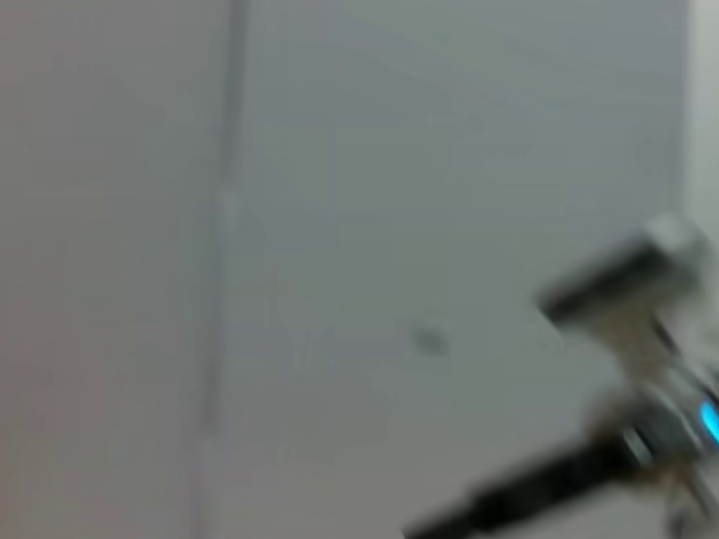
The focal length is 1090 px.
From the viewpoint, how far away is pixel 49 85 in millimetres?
733

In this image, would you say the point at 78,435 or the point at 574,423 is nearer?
the point at 78,435

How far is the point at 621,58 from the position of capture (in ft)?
3.09

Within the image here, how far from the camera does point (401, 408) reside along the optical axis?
973mm

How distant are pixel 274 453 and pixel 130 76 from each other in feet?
1.21

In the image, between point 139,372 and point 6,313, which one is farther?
point 139,372

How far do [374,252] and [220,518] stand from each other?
0.922ft

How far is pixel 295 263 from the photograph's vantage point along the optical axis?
1.00 meters

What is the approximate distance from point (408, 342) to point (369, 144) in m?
0.18

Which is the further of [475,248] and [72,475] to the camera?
[475,248]

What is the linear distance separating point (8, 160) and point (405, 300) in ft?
1.30

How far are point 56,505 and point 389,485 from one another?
0.31 m

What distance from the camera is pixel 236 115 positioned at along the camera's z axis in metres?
1.02

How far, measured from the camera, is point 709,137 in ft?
9.07

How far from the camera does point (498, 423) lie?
3.123 ft

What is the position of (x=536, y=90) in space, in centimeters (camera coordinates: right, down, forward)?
(15.4, -15.6, 95.5)

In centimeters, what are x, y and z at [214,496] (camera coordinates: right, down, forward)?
(-13.2, 20.8, 101.1)

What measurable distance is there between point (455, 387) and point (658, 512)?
0.19 meters

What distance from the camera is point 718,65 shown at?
2.76 meters

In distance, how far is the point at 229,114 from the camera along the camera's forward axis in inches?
40.09

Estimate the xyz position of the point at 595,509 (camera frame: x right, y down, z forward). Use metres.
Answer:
(0.196, 0.199, 0.932)
